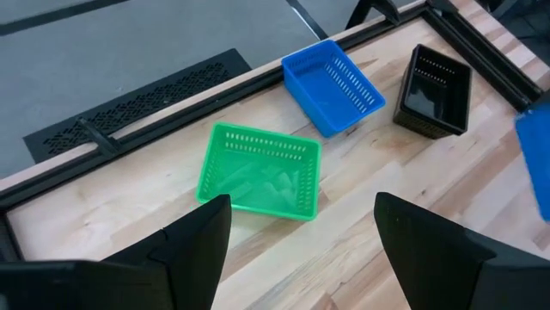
Prompt: To drag the black basket at (434, 93) across to the green basket at (262, 164), does it go up or down in the image?
Response: down

Prompt: Does the blue basket at (337, 96) need to move down or up in the image so that it reaches the green basket at (262, 164)?
Response: down

Prompt: Horizontally in the image, is the black basket at (434, 93) on the left or the right of the green basket at (262, 164)?
Response: right

Prompt: Pretend the robot grabs the blue basket at (337, 96) and brings it to the black basket at (434, 93). Does the gripper carry it left or right in the frame?
Response: right

Prompt: Does the black basket at (434, 93) span less than 50 mm in width?
Response: No.

